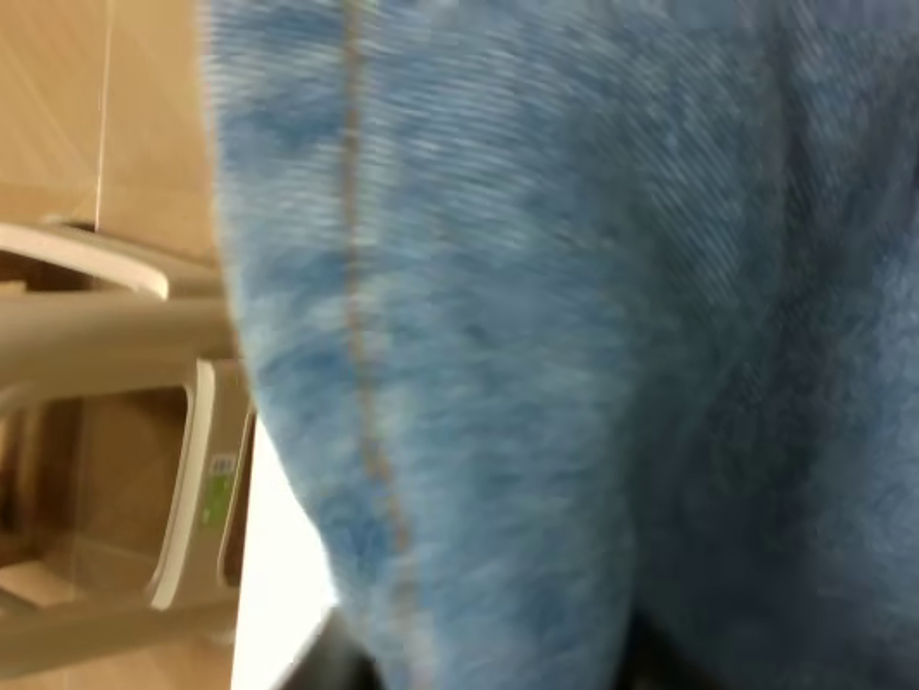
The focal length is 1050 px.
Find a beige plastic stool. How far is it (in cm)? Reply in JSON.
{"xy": [11, 319], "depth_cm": 61.8}
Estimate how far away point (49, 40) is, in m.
0.802
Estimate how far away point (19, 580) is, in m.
0.876
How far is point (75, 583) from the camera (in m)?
0.858
